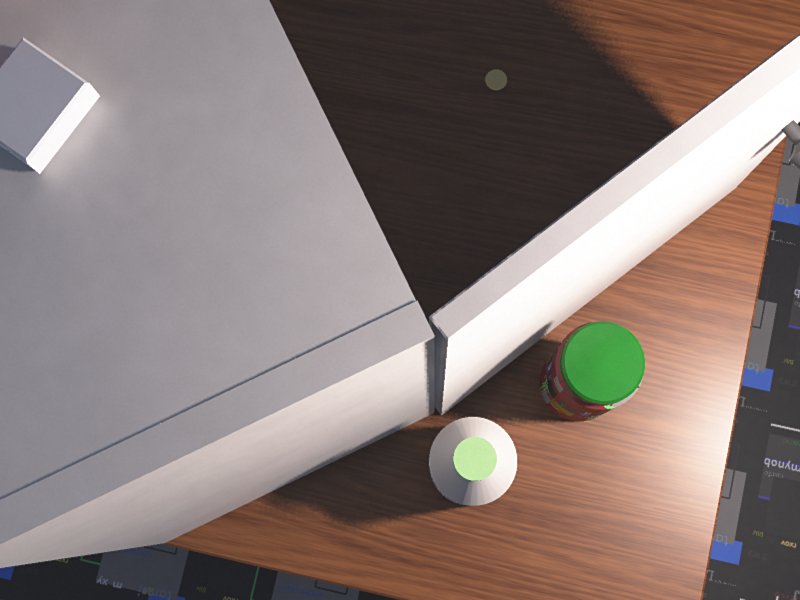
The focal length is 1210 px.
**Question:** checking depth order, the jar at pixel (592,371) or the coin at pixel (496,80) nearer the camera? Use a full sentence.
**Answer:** From the camera's viewpoint, the closer of the jar at pixel (592,371) and the coin at pixel (496,80) is the jar.

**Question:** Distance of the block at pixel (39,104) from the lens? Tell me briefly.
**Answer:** The camera depth at the block at pixel (39,104) is 537mm.

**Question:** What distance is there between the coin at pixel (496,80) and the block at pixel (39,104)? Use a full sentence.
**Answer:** The distance separating the coin at pixel (496,80) and the block at pixel (39,104) is roughly 566mm.

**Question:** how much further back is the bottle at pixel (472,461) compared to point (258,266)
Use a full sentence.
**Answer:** Measured from the camera, the bottle at pixel (472,461) sits behind point (258,266) by 291mm.

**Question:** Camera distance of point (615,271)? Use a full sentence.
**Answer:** By my estimate, point (615,271) is 898mm from the camera.

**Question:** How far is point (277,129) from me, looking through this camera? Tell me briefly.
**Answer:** The z-distance from the camera to point (277,129) is 552mm.

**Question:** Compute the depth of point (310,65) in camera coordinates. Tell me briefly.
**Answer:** Along the camera's viewing axis, point (310,65) is 1047mm out.

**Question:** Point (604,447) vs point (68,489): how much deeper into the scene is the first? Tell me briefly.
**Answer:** Along the optical axis, point (604,447) lies beyond point (68,489) by 458mm.

